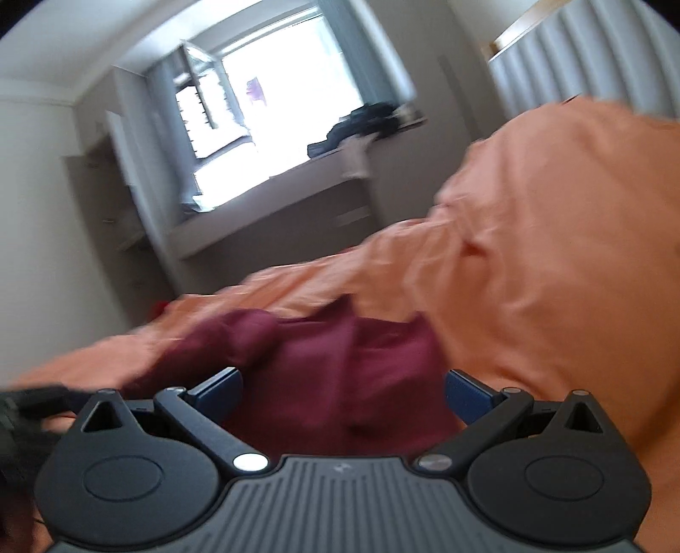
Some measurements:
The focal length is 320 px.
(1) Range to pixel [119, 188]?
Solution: Pixel [119, 188] has a depth from the camera of 214.9 cm.
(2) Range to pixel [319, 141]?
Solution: Pixel [319, 141] has a depth from the camera of 190.1 cm.
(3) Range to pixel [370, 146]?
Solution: Pixel [370, 146] has a depth from the camera of 172.1 cm.
